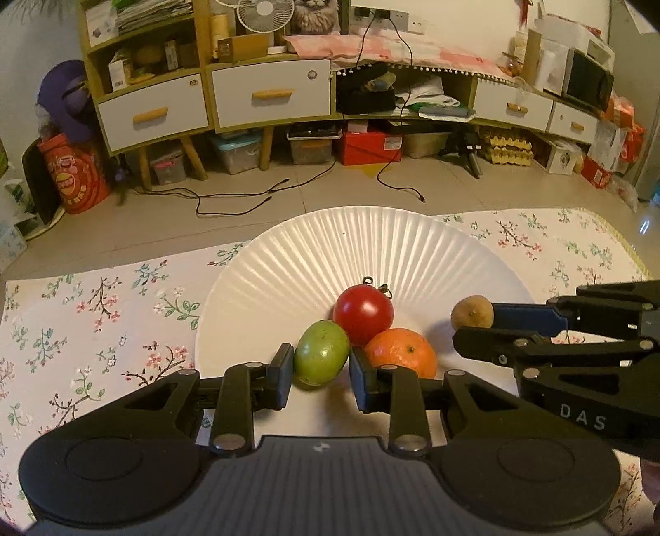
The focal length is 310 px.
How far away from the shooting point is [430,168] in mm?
1032

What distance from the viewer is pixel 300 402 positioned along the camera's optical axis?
153 mm

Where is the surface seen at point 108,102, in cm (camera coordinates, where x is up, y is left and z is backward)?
(55.5, 65.3, -65.5)

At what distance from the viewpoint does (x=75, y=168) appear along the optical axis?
2.603 ft

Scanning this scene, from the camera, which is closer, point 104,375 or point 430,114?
point 104,375

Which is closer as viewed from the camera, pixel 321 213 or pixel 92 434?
pixel 92 434

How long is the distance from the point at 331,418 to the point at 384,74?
0.981 meters

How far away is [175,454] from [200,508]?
0.016 meters

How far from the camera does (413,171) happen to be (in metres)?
1.010

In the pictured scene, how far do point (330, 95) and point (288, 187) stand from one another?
0.327m

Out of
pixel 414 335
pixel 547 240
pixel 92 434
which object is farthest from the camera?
pixel 547 240

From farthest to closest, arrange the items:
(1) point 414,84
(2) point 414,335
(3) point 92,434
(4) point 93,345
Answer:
(1) point 414,84
(4) point 93,345
(2) point 414,335
(3) point 92,434

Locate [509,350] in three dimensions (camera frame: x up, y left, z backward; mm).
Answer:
(-30, -85, -118)

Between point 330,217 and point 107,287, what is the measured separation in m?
0.204

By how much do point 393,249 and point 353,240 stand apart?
0.030m

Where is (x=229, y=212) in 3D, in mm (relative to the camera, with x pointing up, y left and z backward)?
(206, 268, -857)

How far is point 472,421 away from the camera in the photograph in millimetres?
63

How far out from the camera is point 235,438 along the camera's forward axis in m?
0.063

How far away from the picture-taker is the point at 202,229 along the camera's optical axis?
2.654ft

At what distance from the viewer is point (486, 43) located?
90.2 cm

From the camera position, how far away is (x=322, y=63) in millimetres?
746

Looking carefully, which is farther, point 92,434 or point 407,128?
point 407,128

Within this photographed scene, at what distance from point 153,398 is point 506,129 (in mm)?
1450
